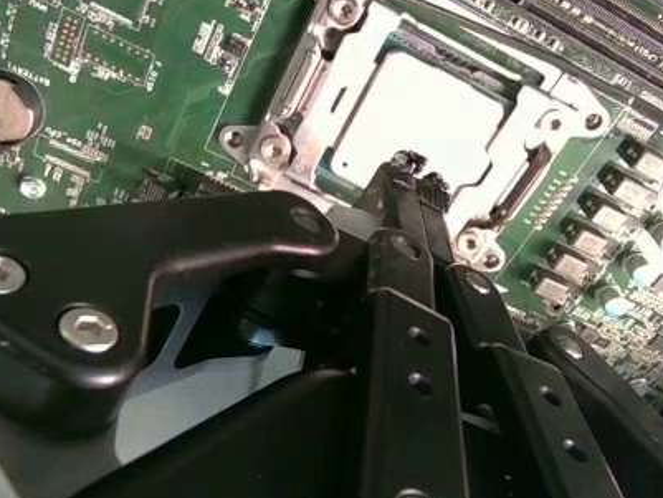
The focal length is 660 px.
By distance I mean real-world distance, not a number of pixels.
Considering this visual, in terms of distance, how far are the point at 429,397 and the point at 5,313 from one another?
49 millimetres

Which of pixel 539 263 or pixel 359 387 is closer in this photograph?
pixel 359 387

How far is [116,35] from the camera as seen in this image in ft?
0.619

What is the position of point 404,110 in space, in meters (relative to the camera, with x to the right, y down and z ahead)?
(0.021, -0.040, 0.188)

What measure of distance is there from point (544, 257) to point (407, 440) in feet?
0.530

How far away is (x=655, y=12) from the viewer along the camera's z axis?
0.176m

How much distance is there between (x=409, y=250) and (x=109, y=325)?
64 mm

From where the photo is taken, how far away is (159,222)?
0.094 metres

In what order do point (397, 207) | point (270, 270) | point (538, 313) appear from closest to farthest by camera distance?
point (270, 270), point (397, 207), point (538, 313)

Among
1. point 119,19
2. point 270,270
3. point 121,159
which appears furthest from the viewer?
point 121,159

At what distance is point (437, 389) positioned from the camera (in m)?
0.084

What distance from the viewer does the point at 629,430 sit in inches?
3.97

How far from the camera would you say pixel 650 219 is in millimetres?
211

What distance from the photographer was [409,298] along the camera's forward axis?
104 millimetres

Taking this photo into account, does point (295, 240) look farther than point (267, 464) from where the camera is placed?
Yes

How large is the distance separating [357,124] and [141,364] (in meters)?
0.131

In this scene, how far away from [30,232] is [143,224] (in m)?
0.016

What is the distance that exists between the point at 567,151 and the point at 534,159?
0.037 feet

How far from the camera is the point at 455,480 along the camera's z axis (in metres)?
0.071

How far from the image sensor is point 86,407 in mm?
69

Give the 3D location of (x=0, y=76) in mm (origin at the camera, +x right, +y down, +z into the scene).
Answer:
(-96, -50, 192)

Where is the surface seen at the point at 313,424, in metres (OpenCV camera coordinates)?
(-0.002, 0.021, 0.080)
